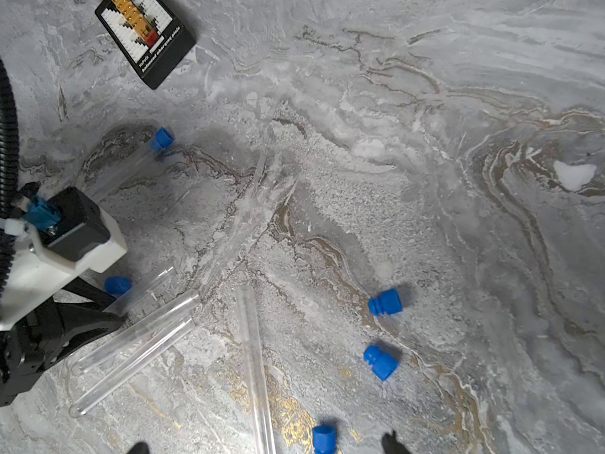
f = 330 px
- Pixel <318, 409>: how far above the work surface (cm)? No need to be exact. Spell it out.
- Zero centimetres
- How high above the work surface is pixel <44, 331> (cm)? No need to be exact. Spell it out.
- Eight centimetres
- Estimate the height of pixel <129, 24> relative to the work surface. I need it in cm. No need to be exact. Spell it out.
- Two centimetres
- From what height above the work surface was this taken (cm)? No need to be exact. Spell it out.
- Twenty-five centimetres
